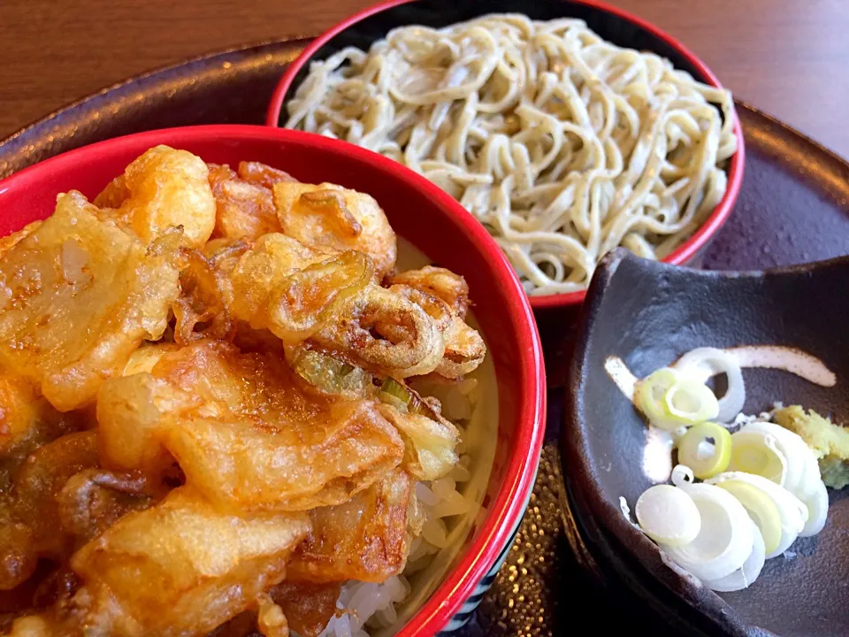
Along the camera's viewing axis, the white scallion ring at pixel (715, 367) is 10.9 in out.
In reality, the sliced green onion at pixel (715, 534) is 0.8 in wide.
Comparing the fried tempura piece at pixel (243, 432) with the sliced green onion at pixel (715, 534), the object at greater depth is the sliced green onion.
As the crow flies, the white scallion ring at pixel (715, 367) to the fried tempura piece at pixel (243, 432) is 5.8 in.
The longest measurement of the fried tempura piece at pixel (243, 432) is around 2.0 in.
